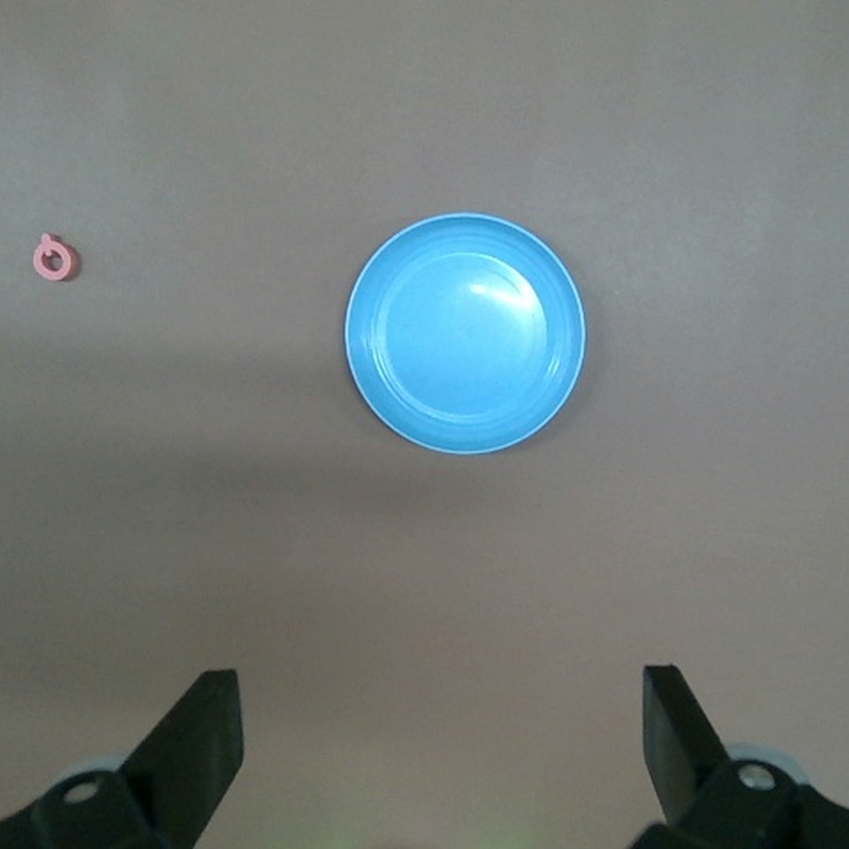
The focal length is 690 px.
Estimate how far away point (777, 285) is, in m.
0.573
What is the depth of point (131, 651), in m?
0.647
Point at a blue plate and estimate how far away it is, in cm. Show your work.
Position in the image: (467, 335)
Edges: (345, 334), (584, 334)
Size in pixels = 584 - 345 = 239 px
Physical size ~ 19.7 cm
Distance = focal length * physical size / size in pixels = 690 * 19.7 / 239 = 56.9 cm
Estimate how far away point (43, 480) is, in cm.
61.9
